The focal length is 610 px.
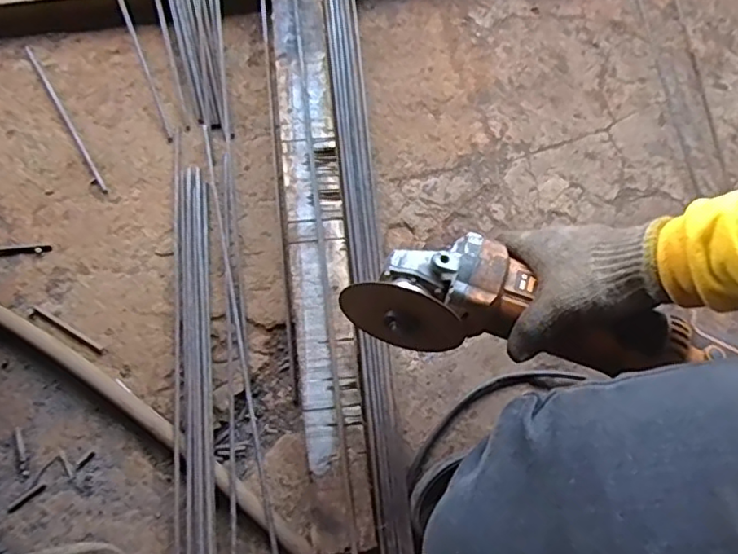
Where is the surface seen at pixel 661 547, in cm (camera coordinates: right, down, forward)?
(8.2, 7.6, 17.1)

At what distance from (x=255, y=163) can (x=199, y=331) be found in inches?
7.94

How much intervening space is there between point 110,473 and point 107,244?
24.4cm

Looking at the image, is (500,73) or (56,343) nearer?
(56,343)

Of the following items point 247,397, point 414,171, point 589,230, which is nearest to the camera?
point 589,230

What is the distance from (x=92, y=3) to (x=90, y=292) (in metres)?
0.351

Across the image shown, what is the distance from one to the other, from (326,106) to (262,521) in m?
0.427

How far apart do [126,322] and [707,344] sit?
0.553 meters

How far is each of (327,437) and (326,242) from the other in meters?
0.191

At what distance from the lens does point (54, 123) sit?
718 mm

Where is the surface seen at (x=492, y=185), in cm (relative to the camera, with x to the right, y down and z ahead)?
(13.8, -10.2, 68.0)

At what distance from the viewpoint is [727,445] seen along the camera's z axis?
196 mm

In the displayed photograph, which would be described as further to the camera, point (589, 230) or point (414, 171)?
point (414, 171)

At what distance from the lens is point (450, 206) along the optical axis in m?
0.677

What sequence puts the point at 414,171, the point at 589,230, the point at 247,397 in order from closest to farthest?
the point at 589,230 → the point at 247,397 → the point at 414,171

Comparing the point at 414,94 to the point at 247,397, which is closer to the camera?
the point at 247,397

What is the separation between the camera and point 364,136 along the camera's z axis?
2.230ft

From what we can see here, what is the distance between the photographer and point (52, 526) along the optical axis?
599mm

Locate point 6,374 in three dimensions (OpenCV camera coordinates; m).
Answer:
(-0.383, 0.103, 0.644)

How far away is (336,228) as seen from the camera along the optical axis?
623mm

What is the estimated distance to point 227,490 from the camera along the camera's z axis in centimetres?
58.6

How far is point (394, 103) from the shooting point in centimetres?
71.1

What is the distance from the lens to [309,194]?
2.065 feet
